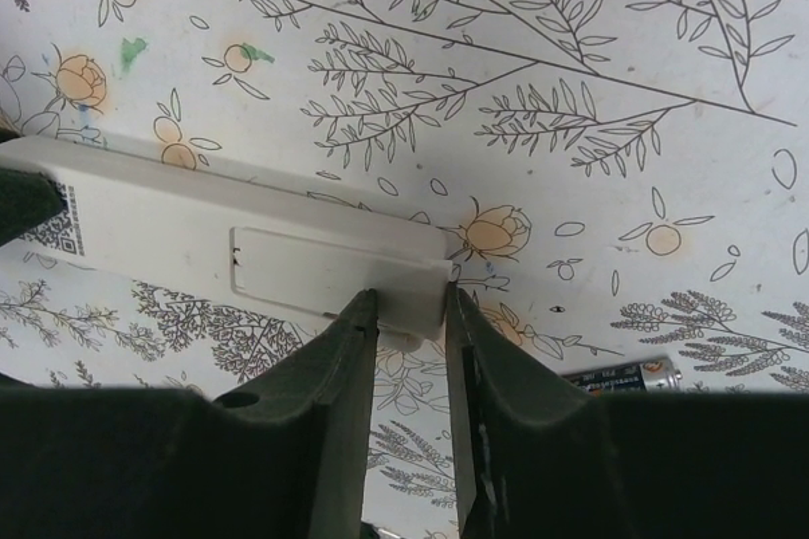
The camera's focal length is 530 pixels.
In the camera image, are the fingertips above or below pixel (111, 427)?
above
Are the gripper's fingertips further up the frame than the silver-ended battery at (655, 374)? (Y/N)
Y
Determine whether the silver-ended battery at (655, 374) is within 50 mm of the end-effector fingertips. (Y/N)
N
